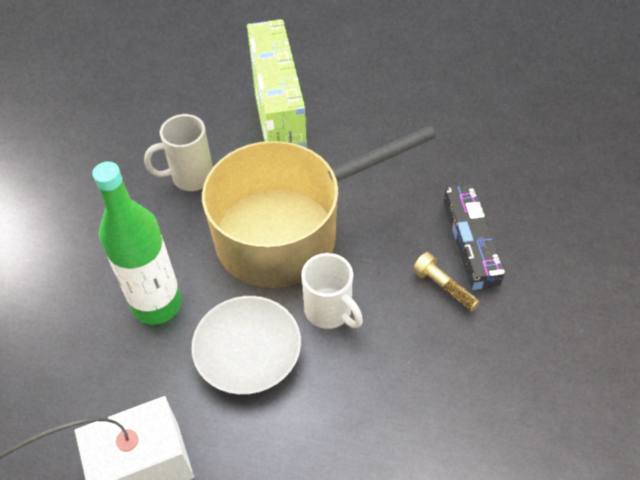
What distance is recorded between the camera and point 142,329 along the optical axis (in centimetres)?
108.1

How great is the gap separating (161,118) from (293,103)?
33.2 centimetres

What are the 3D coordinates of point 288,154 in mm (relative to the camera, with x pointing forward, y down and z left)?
(1154, -135, 50)

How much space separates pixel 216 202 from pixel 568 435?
0.61 meters

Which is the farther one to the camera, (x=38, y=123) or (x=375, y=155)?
(x=38, y=123)

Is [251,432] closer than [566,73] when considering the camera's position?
Yes

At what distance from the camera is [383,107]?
1341 mm

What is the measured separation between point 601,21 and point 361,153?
60.5cm

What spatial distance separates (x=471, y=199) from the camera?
1.17m

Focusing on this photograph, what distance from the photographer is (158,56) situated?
4.703 feet

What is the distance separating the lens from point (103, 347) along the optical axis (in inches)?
41.92

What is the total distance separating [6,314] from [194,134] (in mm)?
407

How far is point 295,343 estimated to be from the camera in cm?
103.4

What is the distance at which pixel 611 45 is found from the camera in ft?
4.69

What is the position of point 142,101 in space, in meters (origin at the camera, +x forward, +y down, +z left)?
(1.361, -0.258, 0.330)

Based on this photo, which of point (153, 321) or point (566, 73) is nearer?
point (153, 321)

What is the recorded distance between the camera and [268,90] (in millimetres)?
1133
